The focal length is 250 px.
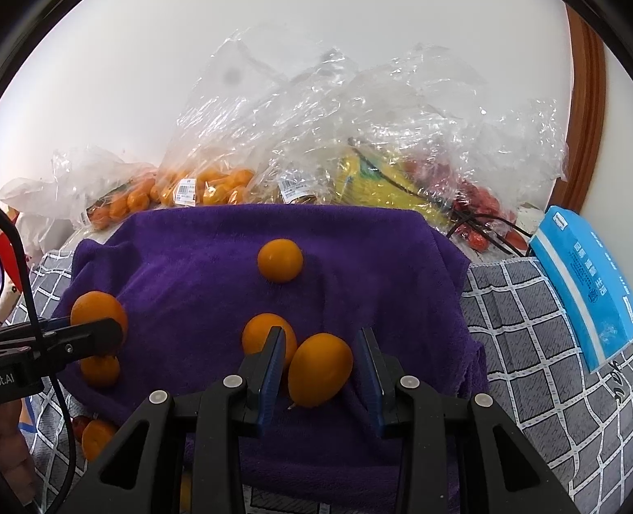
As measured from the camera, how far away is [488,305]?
16.8 centimetres

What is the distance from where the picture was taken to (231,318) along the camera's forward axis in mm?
173

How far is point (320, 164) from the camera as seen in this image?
0.263m

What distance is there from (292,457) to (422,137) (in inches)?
11.02

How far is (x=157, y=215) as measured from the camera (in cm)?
24.5

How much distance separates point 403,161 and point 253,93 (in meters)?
0.208

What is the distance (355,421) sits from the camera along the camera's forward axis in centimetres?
11.3

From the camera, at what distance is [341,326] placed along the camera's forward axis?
0.529ft

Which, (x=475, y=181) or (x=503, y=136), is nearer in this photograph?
(x=475, y=181)

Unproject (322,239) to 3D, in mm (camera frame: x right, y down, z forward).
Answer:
(6, -16, 227)

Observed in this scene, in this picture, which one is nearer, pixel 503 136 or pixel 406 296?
pixel 406 296

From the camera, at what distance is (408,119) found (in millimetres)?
213

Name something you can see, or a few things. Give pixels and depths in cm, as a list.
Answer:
- oval orange fruit [319, 370]: 11.4 cm

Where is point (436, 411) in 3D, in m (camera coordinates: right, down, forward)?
(0.036, 0.045, 0.058)

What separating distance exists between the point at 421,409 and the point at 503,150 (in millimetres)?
335

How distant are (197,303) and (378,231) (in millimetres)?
164

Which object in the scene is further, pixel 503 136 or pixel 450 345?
pixel 503 136

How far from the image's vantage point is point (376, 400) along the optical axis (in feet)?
0.227
